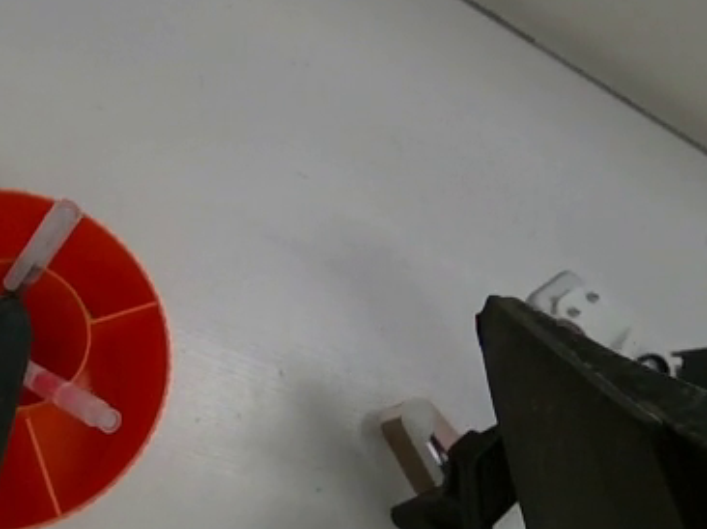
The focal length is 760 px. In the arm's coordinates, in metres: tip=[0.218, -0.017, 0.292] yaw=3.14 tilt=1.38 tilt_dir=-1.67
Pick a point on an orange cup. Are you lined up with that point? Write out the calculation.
Orange cup: at (53, 441)
Where the gripper would land if lowered vertically: (97, 436)
Gap right in the picture ≈ -0.001 m
Gap up in the picture ≈ 0.013 m
Picture right, in the arm's axes = (cos(yaw), sin(yaw)) = (cos(3.14), sin(3.14)) = (-1.000, 0.002)
Picture up, in the arm's axes = (-sin(yaw), cos(yaw)) = (-0.002, -1.000)
Move = gap right * picture right + gap up * picture up = -0.001 * (-1.000, 0.002) + 0.013 * (-0.002, -1.000) = (0.001, -0.013) m
New position = tip + move = (0.218, -0.017) + (0.001, -0.013) = (0.219, -0.030) m
Distance to move = sqrt(0.001^2 + (-0.013)^2) = 0.013 m
Lined up (within 0.02 m)? 0.013 < 0.02, so yes
